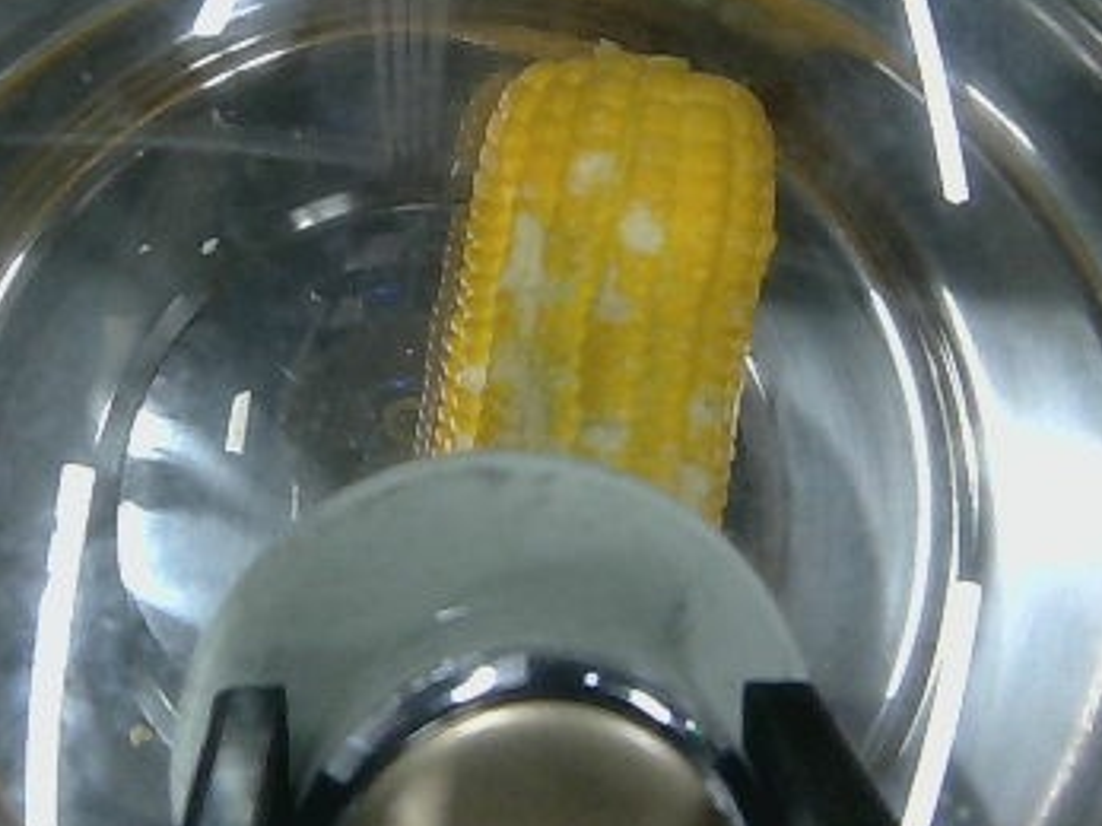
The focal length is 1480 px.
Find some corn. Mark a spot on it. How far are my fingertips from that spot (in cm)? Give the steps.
Where the fingertips would meet: at (512, 764), depth ≈ 16.0 cm
Corn: at (611, 249), depth ≈ 22.9 cm
Forward = object depth - fingertip depth = 22.9 - 16.0 = 6.9 cm
Right of the fingertips ≈ 2.0 cm
Down from the fingertips ≈ -5.5 cm
Total distance = √(forward² + right² + down²) = √(6.9² + 2.0² + (-5.5)²) = 9.0 cm
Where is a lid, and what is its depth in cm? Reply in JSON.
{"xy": [20, 281], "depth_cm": 24.0}
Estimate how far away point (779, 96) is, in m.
0.233
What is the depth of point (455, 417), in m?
0.244
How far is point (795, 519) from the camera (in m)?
0.274
